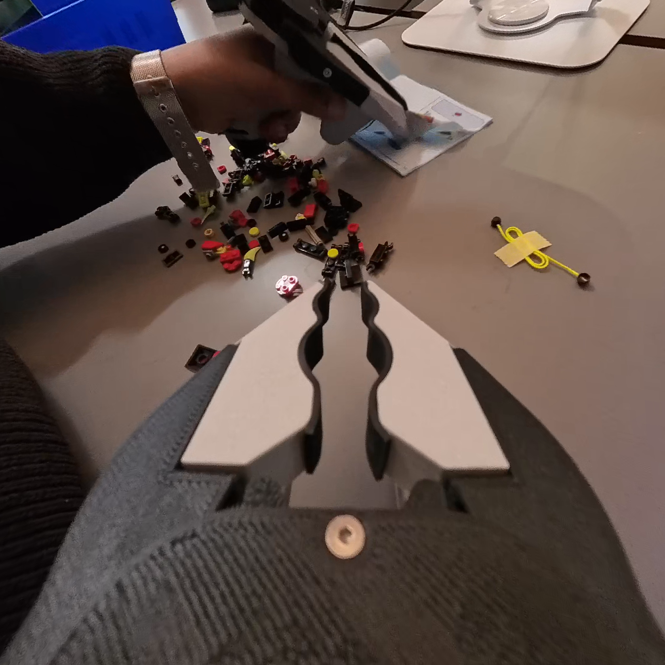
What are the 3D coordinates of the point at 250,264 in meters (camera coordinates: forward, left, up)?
(0.252, 0.063, 0.053)

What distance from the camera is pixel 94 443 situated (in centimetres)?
21.5

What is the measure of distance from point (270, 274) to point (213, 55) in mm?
154

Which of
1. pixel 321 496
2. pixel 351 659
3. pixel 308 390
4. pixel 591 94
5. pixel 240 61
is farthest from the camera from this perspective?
pixel 591 94

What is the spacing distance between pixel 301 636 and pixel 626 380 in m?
0.20

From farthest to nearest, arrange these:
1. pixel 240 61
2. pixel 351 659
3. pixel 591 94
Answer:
1. pixel 591 94
2. pixel 240 61
3. pixel 351 659

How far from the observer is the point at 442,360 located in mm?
89

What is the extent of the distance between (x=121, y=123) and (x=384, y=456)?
0.28 metres

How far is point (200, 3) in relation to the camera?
59.1 centimetres

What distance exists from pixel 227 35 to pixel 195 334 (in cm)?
21.2

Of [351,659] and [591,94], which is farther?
[591,94]

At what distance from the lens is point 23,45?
344 mm

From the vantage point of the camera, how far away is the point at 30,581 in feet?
0.54

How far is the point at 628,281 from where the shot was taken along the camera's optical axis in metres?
0.19

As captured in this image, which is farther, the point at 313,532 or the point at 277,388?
the point at 277,388

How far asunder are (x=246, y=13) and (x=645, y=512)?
34.0 centimetres

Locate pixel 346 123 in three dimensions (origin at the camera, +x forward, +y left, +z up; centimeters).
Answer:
(25.9, -1.2, 17.5)

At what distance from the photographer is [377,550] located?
0.05m

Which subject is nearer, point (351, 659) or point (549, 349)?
point (351, 659)

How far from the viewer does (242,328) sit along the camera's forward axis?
231mm

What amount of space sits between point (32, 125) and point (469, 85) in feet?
1.20

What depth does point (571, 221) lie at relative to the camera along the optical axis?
0.21m

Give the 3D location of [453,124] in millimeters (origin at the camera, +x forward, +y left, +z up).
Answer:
(282, -112, 192)
